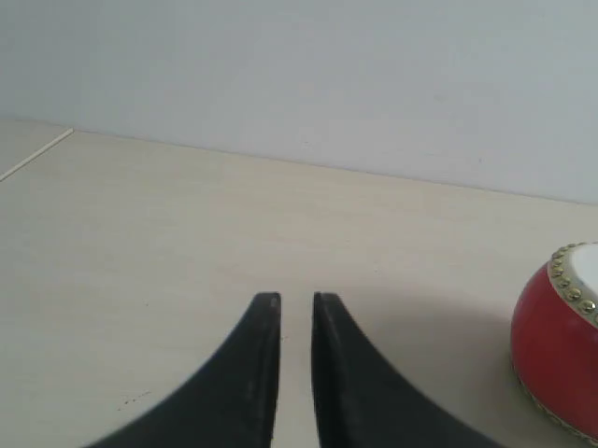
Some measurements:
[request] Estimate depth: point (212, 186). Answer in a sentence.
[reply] The distance from the camera to point (212, 186) is 59.9 centimeters.
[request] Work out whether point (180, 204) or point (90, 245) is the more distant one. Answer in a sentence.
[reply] Between point (180, 204) and point (90, 245), the more distant from the lens is point (180, 204).
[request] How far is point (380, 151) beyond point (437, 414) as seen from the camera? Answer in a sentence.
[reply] With point (437, 414) set to zero depth, point (380, 151) sits at 61.6 centimeters.
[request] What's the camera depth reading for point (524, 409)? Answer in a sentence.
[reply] From the viewpoint of this photo, point (524, 409) is 34.6 centimeters away.
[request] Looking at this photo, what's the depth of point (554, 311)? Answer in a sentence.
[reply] In camera coordinates, point (554, 311) has a depth of 32.2 centimeters.
